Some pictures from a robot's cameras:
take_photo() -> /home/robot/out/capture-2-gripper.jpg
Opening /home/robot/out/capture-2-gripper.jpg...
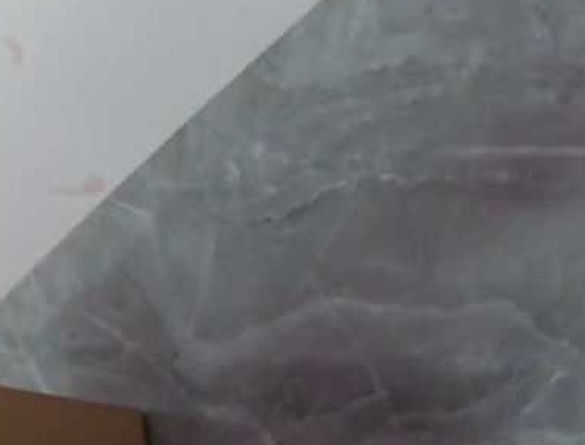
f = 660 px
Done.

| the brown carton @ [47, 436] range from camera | 18.1 inches |
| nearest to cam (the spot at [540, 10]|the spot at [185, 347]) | the spot at [540, 10] |
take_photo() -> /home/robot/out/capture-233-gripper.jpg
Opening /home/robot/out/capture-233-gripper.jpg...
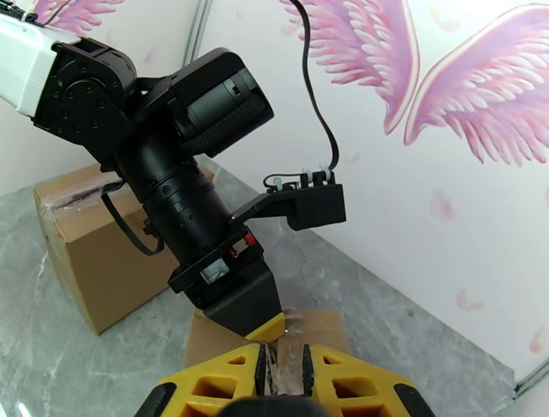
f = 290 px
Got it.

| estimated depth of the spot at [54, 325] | 10.6 inches |
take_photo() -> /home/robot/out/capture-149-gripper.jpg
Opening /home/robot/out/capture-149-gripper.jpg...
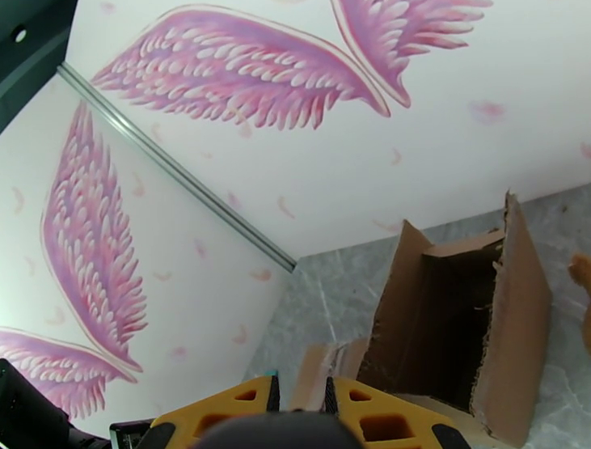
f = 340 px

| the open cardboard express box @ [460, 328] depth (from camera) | 16.7 inches |
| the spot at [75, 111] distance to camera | 30.3 inches |
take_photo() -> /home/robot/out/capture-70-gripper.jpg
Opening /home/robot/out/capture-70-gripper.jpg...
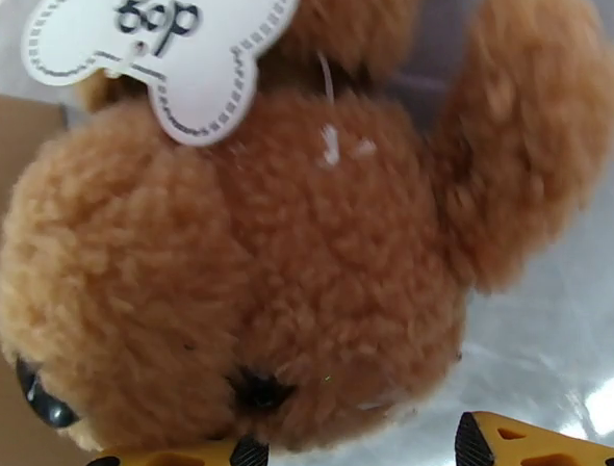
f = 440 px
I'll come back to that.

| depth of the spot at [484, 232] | 3.1 inches |
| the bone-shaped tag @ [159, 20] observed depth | 2.5 inches |
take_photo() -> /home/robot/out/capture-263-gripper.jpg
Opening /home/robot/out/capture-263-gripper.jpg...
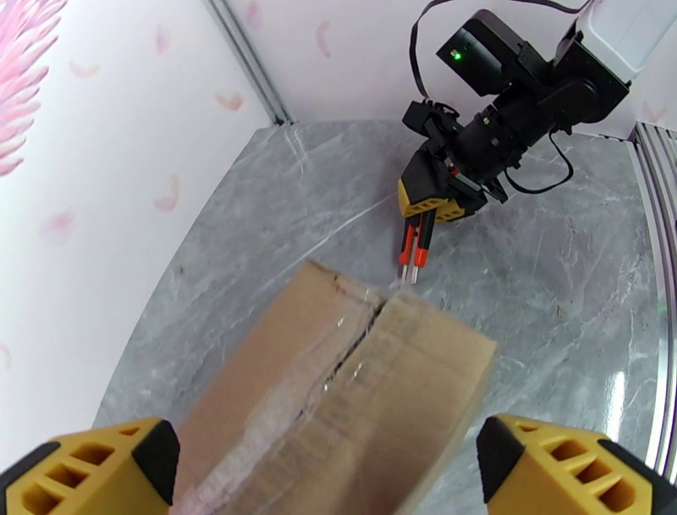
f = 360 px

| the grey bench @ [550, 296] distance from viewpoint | 12.3 inches |
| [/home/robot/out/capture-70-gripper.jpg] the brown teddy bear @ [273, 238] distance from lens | 2.8 inches |
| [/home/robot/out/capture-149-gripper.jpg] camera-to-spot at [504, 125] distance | 17.1 inches |
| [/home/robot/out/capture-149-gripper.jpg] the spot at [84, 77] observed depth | 30.2 inches |
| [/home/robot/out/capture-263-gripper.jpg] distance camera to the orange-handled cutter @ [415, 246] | 14.7 inches |
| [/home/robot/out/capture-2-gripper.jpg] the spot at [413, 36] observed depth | 18.0 inches |
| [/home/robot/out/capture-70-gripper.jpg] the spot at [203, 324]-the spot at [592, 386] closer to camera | the spot at [203, 324] |
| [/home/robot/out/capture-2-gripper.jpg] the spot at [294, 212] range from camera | 19.3 inches |
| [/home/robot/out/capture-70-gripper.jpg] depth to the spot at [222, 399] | 2.8 inches |
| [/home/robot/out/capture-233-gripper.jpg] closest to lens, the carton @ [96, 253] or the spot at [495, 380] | the carton @ [96, 253] |
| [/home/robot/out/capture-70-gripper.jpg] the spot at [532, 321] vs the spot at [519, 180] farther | the spot at [532, 321] |
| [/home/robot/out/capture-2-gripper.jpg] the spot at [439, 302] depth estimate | 14.9 inches |
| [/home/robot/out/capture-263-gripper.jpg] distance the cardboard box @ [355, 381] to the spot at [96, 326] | 18.0 inches |
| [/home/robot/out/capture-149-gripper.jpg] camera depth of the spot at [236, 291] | 37.7 inches |
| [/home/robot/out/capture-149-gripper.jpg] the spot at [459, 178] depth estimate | 21.9 inches |
